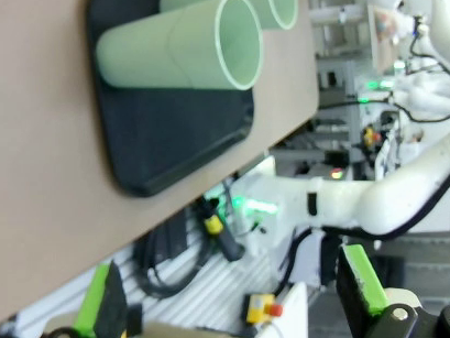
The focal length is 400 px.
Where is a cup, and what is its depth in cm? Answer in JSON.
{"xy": [202, 45], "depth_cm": 32.6}
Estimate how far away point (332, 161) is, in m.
2.342
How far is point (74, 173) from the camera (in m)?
0.390
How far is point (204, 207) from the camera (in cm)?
81.0
